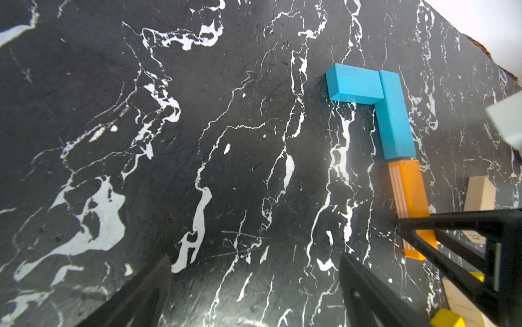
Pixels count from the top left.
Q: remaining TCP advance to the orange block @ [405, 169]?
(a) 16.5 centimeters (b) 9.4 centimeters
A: b
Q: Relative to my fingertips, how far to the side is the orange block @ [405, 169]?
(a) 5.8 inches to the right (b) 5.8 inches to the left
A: a
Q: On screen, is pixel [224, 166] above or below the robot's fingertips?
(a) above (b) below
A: a
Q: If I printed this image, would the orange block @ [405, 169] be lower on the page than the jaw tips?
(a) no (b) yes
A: a
